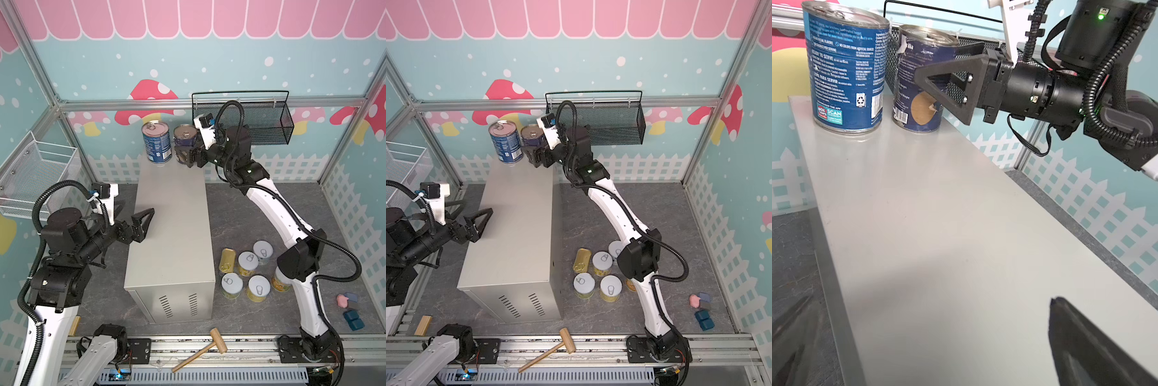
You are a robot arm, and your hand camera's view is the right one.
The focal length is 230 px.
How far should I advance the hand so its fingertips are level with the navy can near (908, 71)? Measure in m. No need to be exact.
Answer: 0.24 meters ahead.
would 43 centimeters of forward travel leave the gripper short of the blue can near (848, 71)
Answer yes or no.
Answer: No
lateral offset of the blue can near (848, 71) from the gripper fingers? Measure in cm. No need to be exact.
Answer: 8 centimeters to the left.
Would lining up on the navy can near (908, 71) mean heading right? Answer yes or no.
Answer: No
